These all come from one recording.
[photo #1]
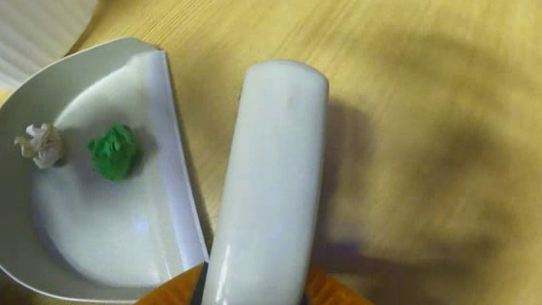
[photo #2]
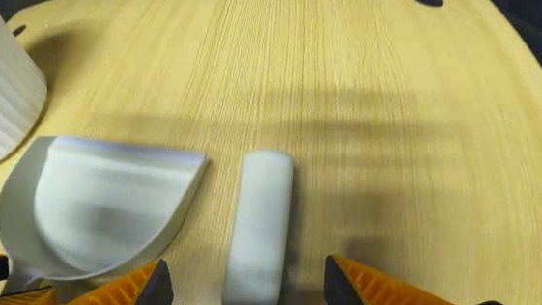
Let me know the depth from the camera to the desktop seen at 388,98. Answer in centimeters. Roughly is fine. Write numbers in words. twenty-six centimetres
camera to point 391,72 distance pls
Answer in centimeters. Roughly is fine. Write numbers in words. twenty-eight centimetres
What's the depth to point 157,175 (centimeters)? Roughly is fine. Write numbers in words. twenty-three centimetres
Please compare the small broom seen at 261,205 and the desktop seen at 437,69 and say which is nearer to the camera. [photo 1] the small broom
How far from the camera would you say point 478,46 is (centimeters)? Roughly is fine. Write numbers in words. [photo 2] twenty-nine centimetres
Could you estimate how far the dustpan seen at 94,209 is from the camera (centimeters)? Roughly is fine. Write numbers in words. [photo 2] twenty-two centimetres
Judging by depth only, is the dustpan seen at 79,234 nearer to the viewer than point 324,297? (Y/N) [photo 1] N
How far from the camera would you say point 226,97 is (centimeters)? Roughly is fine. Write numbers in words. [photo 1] twenty centimetres
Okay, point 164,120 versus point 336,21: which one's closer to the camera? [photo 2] point 164,120
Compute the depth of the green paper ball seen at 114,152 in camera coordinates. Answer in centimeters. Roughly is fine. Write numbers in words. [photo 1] nineteen centimetres
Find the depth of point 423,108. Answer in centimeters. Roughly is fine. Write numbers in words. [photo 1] seventeen centimetres
